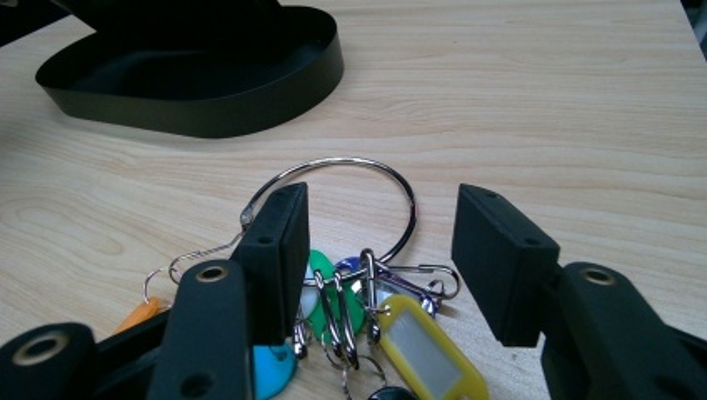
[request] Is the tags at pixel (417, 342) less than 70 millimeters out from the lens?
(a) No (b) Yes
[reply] (a) No
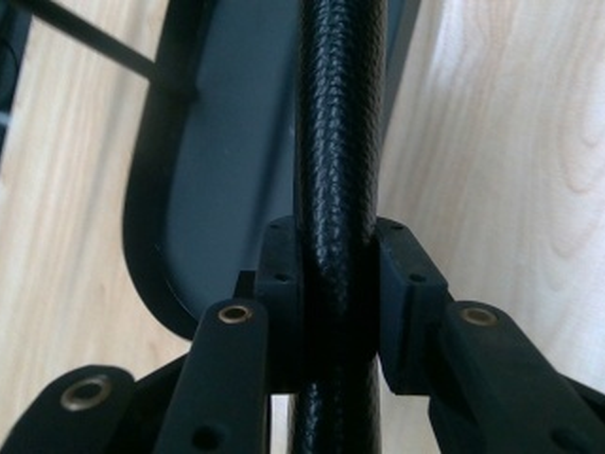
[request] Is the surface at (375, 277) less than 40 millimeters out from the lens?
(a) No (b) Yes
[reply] (a) No
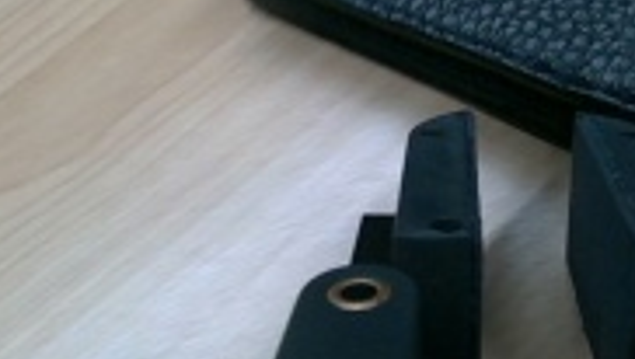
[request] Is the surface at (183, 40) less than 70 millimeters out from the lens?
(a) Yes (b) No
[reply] (b) No
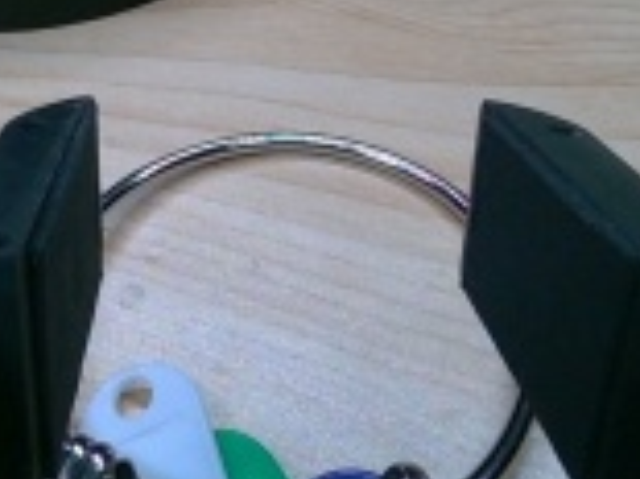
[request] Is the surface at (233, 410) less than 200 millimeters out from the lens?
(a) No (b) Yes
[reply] (b) Yes
